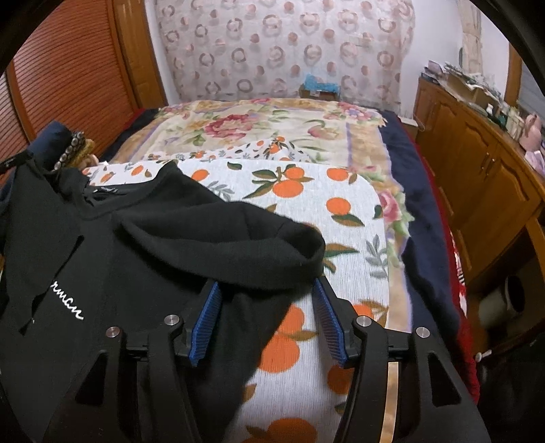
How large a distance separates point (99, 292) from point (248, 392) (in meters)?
0.13

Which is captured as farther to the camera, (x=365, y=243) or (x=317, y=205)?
(x=317, y=205)

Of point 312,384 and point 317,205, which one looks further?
point 317,205

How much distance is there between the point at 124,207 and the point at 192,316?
0.570ft

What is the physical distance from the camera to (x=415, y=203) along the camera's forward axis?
50.4 centimetres

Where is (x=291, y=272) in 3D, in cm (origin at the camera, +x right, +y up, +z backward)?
(1.3, -2.6, -11.4)

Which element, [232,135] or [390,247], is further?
[232,135]

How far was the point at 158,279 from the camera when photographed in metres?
0.12

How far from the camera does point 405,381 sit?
45 mm

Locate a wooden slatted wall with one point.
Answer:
(68, 75)

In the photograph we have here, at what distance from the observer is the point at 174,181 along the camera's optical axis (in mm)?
191

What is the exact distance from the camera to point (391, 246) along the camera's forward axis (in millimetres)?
435

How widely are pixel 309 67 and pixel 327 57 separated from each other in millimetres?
186

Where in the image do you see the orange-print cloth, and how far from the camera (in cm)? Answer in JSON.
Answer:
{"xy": [307, 191], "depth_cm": 18.3}

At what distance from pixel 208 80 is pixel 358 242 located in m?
2.14

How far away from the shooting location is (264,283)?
11.3 centimetres

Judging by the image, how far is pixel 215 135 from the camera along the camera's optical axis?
87.0cm

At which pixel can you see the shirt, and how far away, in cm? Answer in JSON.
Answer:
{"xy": [143, 259], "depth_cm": 13.4}

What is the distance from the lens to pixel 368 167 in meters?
0.63

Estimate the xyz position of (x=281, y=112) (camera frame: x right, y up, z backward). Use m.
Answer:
(0.075, 0.581, -0.968)
